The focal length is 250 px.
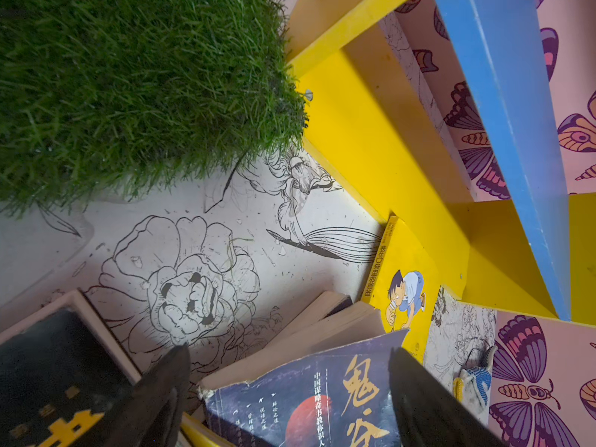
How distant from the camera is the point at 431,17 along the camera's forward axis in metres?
0.391

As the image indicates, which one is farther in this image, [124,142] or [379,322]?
[379,322]

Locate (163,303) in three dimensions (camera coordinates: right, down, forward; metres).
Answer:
(-0.084, 0.046, 0.155)

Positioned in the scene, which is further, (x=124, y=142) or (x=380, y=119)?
(x=380, y=119)

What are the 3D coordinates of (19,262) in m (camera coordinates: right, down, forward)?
(-0.132, 0.017, 0.114)

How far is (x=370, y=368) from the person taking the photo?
0.197 m

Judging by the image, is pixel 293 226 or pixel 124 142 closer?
pixel 124 142

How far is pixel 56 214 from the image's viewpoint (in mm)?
123

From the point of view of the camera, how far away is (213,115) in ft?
0.458

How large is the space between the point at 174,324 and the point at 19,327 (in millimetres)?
81

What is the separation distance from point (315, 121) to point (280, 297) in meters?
0.153

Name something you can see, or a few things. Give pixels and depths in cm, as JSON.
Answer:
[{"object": "dark portrait book", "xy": [312, 408], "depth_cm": 17.8}, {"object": "black antler book", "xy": [32, 388], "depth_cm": 8.5}]

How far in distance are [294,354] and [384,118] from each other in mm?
271

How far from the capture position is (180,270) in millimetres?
162

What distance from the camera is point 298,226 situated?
0.231m

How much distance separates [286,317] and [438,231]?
312mm

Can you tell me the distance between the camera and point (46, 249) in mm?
120

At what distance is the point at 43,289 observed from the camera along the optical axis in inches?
4.70
